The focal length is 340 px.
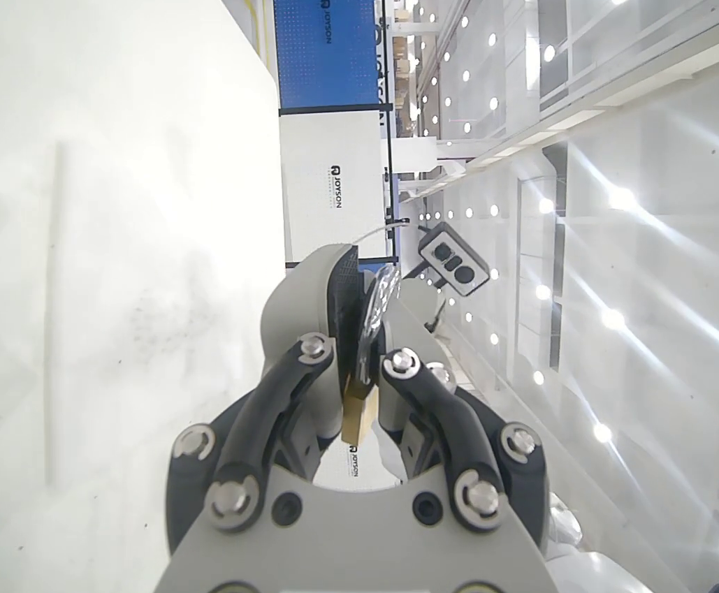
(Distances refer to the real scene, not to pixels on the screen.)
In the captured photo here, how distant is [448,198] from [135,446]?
10.223m

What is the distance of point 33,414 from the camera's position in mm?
170

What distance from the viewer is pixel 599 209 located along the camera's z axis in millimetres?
6265

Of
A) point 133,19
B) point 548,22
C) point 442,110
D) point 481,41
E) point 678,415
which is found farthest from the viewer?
point 442,110

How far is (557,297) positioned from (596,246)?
1.305m

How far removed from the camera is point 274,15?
2.778 metres

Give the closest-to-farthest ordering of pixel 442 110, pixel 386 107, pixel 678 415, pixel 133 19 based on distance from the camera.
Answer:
pixel 133 19 < pixel 386 107 < pixel 678 415 < pixel 442 110

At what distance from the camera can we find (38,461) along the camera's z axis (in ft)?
0.564

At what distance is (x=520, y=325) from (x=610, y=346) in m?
1.851

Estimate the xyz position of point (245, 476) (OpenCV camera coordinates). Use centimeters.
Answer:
(-2.2, 3.5, 6.7)

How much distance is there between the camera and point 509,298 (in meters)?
7.886

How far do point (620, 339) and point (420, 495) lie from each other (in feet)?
24.944

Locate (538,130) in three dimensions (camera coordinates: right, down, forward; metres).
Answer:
(3.834, -3.556, 6.785)

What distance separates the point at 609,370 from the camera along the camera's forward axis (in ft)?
19.995

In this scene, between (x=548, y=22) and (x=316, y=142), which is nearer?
(x=316, y=142)

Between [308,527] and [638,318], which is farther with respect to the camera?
[638,318]

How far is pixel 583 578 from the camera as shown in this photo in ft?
1.418

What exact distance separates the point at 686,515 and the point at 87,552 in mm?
7756

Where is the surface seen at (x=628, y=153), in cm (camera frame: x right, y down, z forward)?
(501.9, -265.8, 577.2)

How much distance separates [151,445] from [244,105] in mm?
458

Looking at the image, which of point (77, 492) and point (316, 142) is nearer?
point (77, 492)

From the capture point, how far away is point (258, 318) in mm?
564

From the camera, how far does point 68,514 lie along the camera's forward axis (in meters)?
0.192
